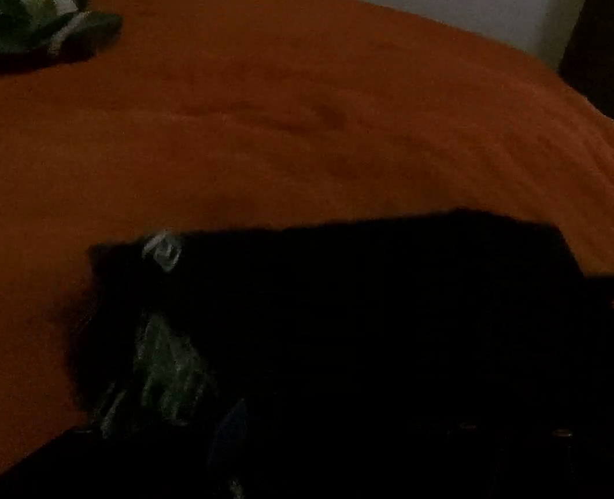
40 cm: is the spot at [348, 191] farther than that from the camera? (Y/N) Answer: N
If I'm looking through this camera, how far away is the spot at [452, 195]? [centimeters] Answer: 32.2 cm or so.
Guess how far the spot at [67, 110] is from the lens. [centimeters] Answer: It's 30.6 cm away.
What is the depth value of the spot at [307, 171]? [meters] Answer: I'd say 0.300 m.
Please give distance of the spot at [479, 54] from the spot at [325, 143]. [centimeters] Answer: Roughly 66.3 cm in a straight line.
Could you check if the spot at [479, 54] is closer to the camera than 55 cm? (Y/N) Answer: N
